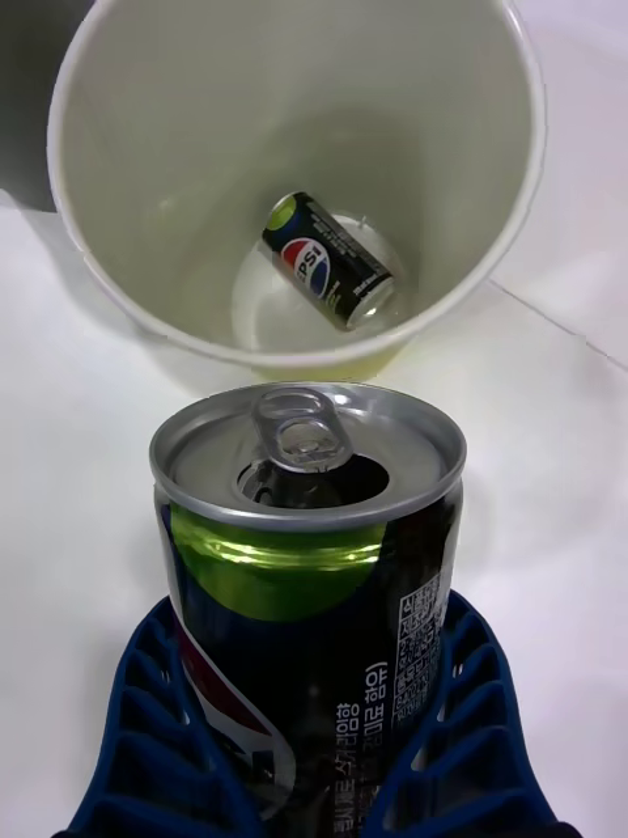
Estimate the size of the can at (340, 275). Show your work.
True size ≈ 11.5 cm
Opposite edges: (272, 211), (378, 311)
Size in pixels = sqrt((378 - 272)^2 + (311 - 211)^2) = 146 px
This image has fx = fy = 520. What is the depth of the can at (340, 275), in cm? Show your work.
Distance = focal length * true size / size in pixels = 520 * 11.5 / 146 = 41.0 cm
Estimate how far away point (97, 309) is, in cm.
44.9
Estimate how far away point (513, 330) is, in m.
0.41
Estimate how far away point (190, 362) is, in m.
0.44
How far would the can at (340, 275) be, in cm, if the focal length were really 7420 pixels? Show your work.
Distance = focal length * true size / size in pixels = 7420 * 11.5 / 146 = 584.5 cm
